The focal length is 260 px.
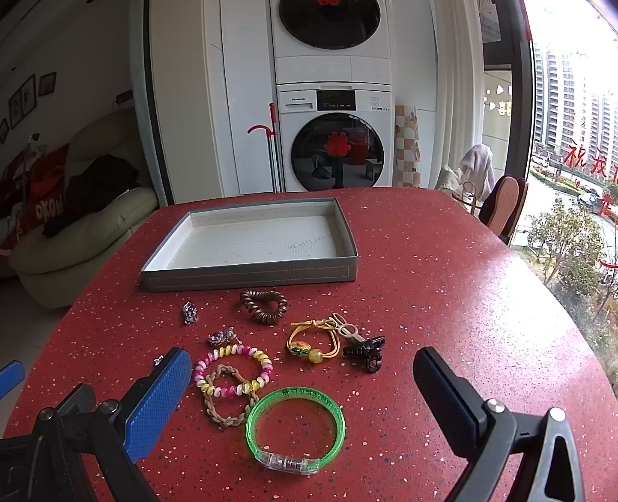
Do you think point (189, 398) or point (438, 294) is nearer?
point (189, 398)

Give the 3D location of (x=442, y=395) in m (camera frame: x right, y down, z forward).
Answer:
(0.048, 0.050, 0.075)

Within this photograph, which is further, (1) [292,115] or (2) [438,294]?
(1) [292,115]

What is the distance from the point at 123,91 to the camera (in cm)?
141.8

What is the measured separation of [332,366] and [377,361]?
0.04m

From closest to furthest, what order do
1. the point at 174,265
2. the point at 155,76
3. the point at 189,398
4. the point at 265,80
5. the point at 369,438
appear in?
the point at 369,438, the point at 189,398, the point at 174,265, the point at 155,76, the point at 265,80

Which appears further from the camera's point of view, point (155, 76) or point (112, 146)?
point (112, 146)

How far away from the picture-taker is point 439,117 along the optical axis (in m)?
1.09

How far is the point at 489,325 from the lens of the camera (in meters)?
0.24

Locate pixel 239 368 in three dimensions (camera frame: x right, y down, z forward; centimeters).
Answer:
(-6.5, 10.8, 22.2)

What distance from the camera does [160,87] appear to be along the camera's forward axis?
2.796 ft

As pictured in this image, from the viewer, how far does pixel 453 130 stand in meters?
1.03

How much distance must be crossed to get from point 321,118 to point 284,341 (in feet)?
4.08

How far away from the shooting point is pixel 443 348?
226mm

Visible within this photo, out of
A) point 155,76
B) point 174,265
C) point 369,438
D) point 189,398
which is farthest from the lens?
point 155,76

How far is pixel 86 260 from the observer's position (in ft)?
2.83

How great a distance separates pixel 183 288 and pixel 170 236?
131 millimetres

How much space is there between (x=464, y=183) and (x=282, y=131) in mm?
894

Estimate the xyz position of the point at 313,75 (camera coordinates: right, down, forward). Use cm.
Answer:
(3.0, -88.1, 110.5)

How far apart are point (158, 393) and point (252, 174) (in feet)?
4.75

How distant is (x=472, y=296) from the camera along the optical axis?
28.7 cm

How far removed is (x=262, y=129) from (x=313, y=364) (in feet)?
3.70

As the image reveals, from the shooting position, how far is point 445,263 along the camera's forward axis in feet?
1.15
